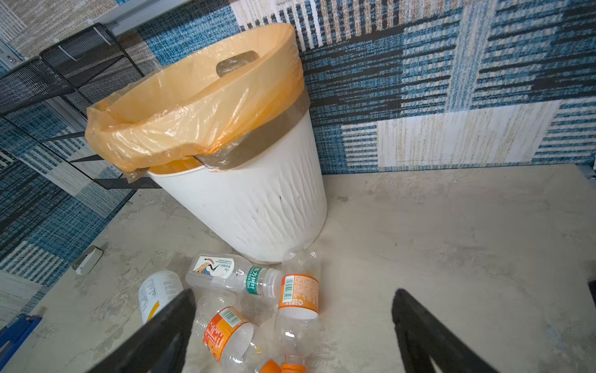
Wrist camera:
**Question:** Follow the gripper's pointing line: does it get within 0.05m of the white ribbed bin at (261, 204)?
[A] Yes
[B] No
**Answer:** B

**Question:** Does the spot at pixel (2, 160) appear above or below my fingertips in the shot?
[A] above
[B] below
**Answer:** A

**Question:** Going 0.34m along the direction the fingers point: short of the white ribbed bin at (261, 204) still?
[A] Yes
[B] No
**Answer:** B

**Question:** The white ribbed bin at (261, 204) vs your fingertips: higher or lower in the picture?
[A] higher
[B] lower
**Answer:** A

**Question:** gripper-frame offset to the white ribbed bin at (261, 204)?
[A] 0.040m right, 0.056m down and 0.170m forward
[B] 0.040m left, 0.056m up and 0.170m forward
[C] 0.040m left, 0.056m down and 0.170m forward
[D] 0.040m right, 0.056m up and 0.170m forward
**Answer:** C

